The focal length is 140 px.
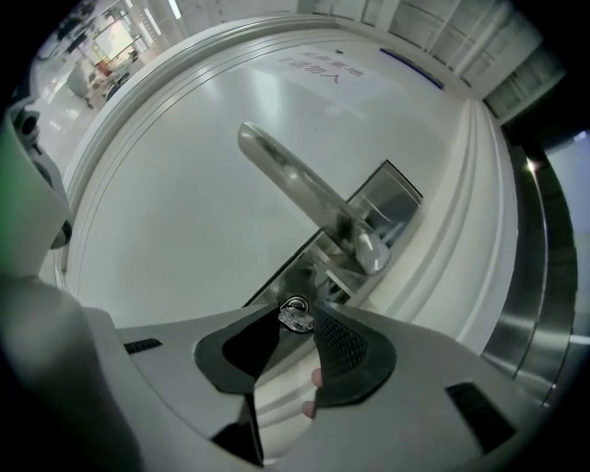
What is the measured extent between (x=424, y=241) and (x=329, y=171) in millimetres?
130

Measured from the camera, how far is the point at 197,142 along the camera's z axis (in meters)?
0.16

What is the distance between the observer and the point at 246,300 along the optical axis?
0.431ft

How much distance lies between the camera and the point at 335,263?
0.12m

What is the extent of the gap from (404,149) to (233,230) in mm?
253

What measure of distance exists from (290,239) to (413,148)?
0.744 feet

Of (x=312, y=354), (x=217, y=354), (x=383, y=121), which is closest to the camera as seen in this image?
(x=217, y=354)

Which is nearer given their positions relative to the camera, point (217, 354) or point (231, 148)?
point (217, 354)

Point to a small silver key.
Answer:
(295, 316)

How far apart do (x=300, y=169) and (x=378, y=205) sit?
10.6 cm

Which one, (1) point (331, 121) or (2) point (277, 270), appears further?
(1) point (331, 121)

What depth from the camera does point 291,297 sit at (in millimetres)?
122

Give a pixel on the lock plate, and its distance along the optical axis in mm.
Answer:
(392,199), 138 mm

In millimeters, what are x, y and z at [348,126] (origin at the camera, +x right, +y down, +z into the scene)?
(71, -150, 157)

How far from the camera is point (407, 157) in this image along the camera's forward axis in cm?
15.0

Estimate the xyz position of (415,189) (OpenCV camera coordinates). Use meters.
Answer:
(0.152, -0.058, 0.141)

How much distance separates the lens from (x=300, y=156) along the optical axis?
0.15 meters

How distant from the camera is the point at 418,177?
14.5 cm

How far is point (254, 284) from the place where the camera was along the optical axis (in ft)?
0.44
